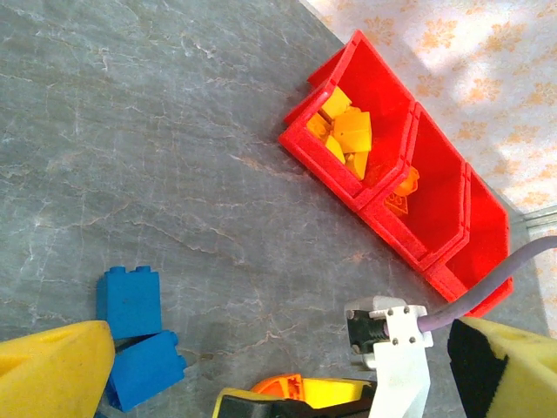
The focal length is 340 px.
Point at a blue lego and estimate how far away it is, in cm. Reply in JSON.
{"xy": [128, 296], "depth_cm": 20.8}
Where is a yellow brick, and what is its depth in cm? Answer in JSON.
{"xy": [352, 125], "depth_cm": 38.6}
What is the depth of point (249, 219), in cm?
32.1
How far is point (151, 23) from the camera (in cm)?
32.3
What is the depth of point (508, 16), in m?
0.49
